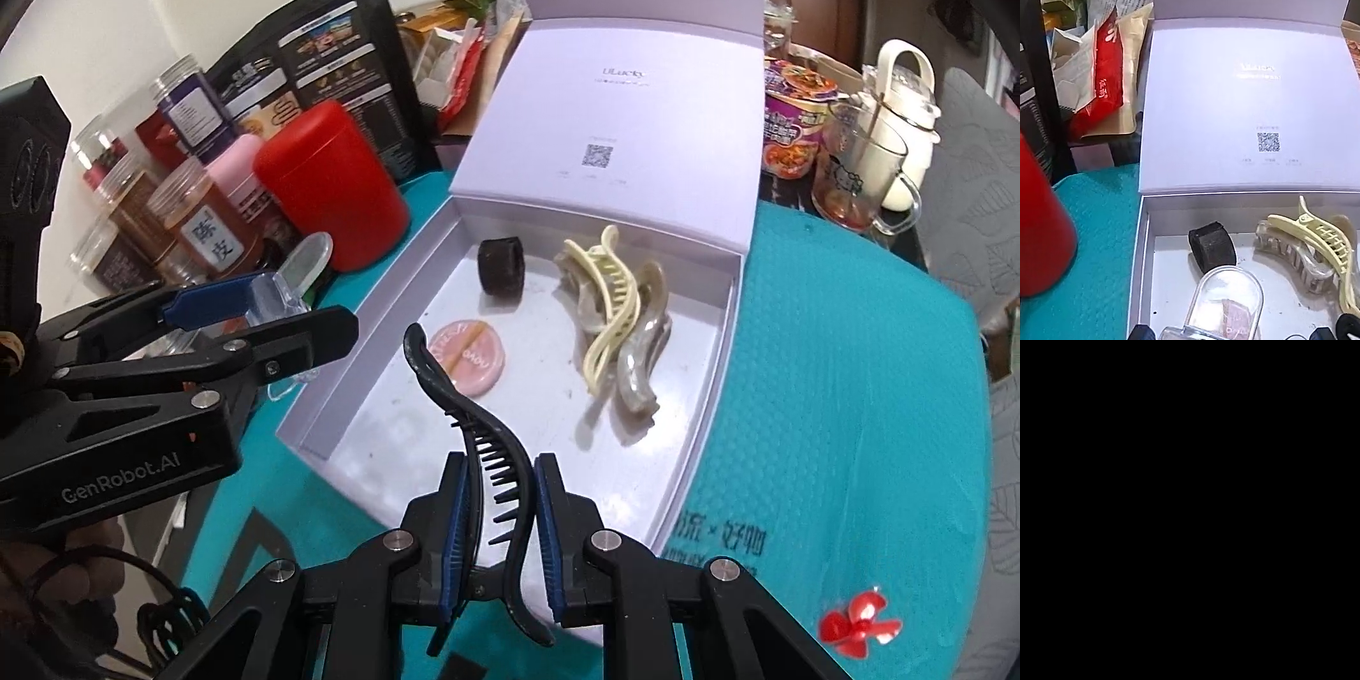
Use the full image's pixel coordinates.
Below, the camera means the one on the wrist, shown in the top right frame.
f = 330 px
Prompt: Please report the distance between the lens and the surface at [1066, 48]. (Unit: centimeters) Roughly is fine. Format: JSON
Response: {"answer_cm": 35}

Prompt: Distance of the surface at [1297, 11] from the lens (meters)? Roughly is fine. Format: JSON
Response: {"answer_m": 0.34}

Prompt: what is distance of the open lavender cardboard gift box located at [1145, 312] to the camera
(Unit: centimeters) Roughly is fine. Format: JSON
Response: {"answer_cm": 23}

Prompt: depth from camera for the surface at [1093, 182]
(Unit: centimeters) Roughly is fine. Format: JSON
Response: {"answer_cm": 36}

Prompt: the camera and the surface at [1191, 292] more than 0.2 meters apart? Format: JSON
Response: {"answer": true}

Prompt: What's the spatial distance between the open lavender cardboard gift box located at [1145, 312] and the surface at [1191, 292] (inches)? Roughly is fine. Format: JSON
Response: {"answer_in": 2}

